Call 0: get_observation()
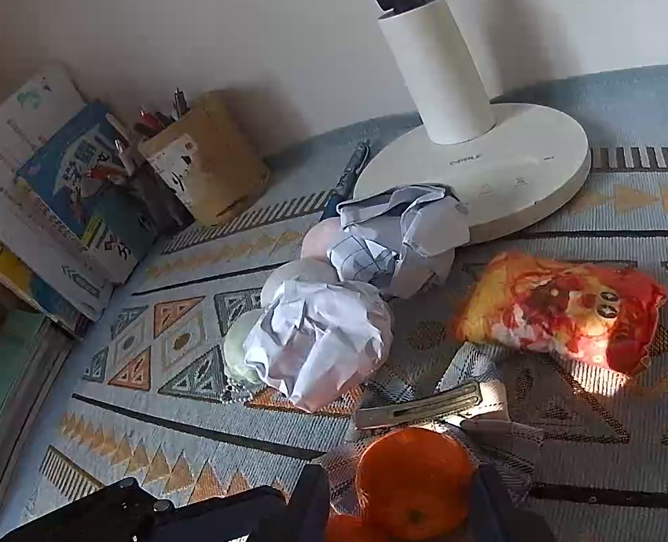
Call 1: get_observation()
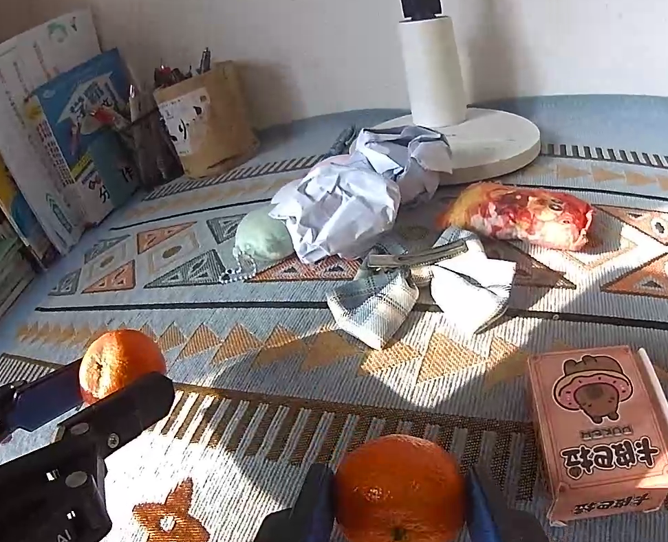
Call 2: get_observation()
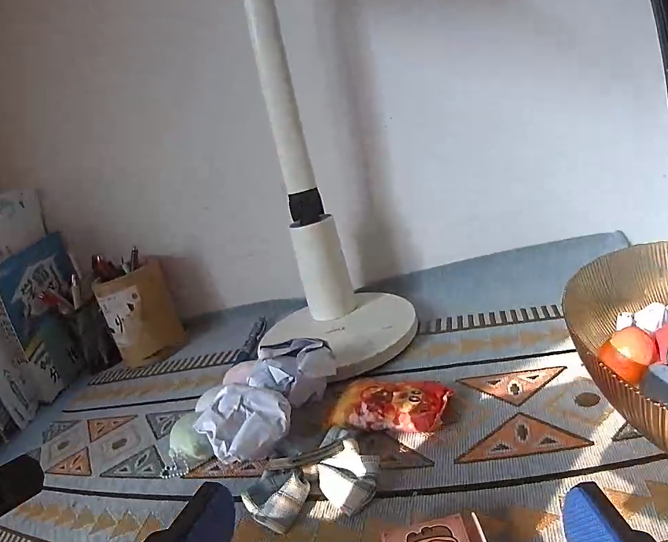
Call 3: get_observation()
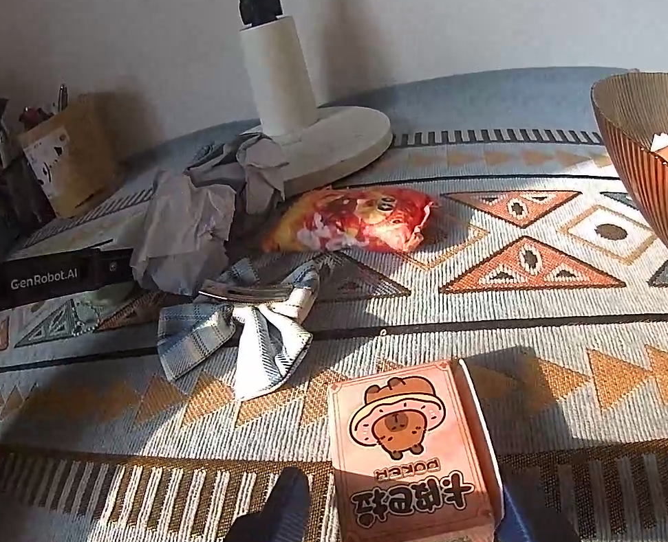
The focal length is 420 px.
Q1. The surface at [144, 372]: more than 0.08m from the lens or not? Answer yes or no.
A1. yes

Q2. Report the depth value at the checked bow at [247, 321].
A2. 0.179m

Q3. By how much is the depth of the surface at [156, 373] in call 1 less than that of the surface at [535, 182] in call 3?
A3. 0.090m

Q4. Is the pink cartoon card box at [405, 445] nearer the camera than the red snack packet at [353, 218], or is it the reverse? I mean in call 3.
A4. the pink cartoon card box

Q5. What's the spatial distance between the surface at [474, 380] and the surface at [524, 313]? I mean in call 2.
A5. 0.116m

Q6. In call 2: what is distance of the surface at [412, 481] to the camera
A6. 0.221m

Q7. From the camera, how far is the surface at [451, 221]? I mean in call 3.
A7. 0.224m

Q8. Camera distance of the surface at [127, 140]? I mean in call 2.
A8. 0.501m

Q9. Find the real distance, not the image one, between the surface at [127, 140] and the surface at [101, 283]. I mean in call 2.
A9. 0.187m

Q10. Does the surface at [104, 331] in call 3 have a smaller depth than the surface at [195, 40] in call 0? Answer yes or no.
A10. yes

